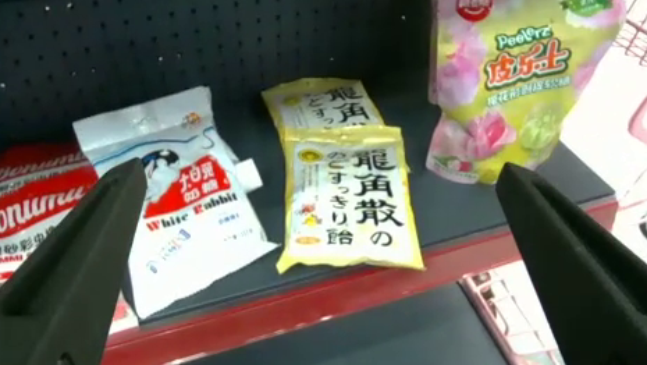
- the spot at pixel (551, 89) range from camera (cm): 46.8
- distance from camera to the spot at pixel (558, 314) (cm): 10.3
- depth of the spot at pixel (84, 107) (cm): 52.8
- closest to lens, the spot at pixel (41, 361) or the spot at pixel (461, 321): spot at pixel (41, 361)
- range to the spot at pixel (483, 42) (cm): 43.4
